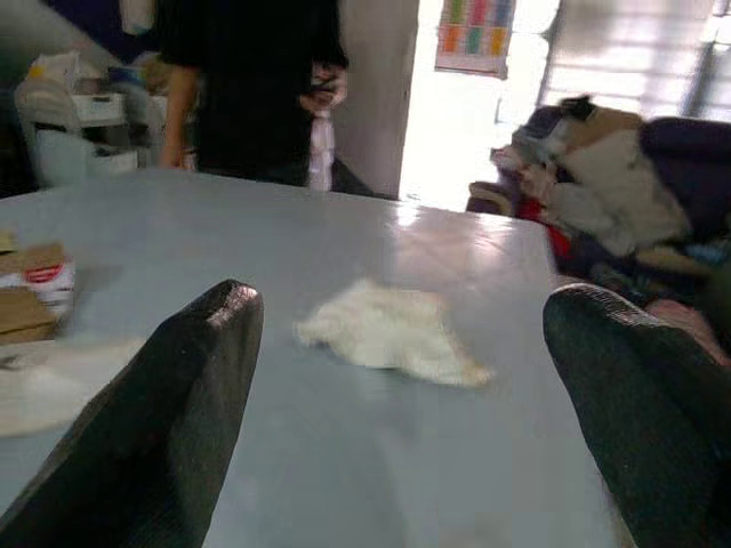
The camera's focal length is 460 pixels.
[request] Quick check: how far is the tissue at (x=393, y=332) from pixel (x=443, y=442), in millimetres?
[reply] Best guess: 97 mm.
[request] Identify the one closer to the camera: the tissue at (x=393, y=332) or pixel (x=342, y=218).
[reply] Pretty sure it's the tissue at (x=393, y=332).
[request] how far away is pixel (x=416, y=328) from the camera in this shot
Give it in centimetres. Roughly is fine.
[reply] It's 37 cm away.
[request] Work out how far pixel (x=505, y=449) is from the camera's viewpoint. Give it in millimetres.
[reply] 290 mm or so.
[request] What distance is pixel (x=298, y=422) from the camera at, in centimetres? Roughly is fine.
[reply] Roughly 29 cm.
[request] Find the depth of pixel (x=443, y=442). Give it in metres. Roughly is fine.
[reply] Looks like 0.29 m.
